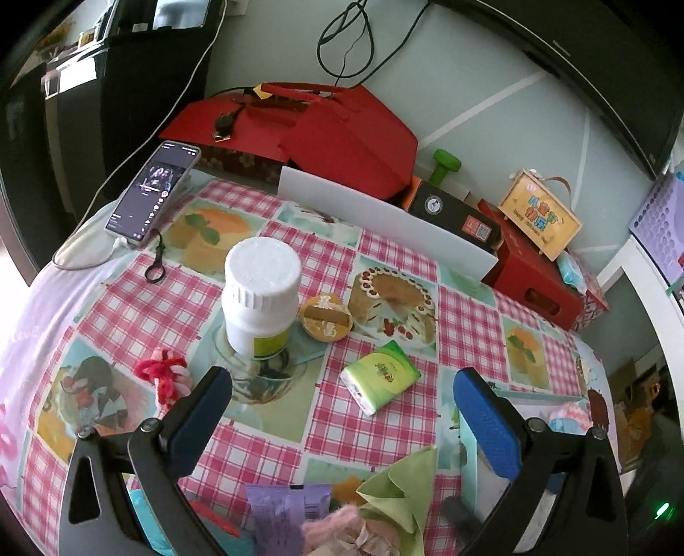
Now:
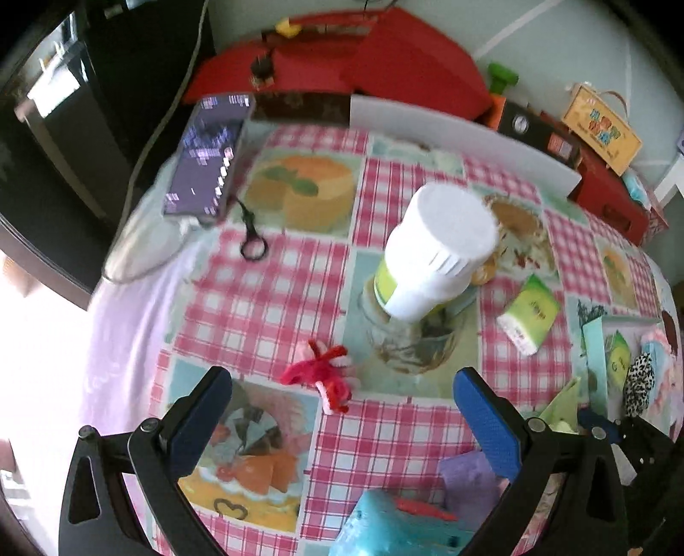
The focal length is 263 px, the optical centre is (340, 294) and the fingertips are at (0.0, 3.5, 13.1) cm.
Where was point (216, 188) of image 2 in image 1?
[146, 220]
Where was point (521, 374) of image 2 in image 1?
[361, 432]
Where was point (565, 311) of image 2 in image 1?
[436, 383]
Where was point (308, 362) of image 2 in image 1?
[152, 361]
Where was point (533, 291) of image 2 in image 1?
[385, 354]
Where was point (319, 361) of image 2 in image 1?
[161, 364]
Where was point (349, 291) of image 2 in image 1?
[210, 324]
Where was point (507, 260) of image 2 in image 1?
[372, 326]
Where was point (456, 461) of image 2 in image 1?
[264, 492]
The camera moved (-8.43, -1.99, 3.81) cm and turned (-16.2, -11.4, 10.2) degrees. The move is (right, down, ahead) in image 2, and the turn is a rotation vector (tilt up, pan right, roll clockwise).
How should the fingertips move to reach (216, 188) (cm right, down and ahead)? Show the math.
Same point in image 1: (146, 220)
Lens distortion: too large to triangulate
Estimated depth ≈ 22.8 cm
Right of the camera ≈ -12.6 cm
Down from the camera ≈ -10.6 cm
Offset = (right, down, depth) - fingertips = (-12.6, -10.6, 22.8) - (0.0, 3.5, 13.1) = (-12.6, -14.1, 9.7) cm
If I closed now, would that point be between the fingertips? no
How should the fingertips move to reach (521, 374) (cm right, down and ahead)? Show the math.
Same point in image 1: (361, 432)
Lens distortion: too large to triangulate
Estimated depth ≈ 18.6 cm
Right of the camera ≈ 16.1 cm
Down from the camera ≈ 7.1 cm
Offset = (right, down, depth) - fingertips = (16.1, 7.1, 18.6) - (0.0, 3.5, 13.1) = (16.1, 3.6, 5.5) cm
If I closed now, would that point be between the fingertips? no
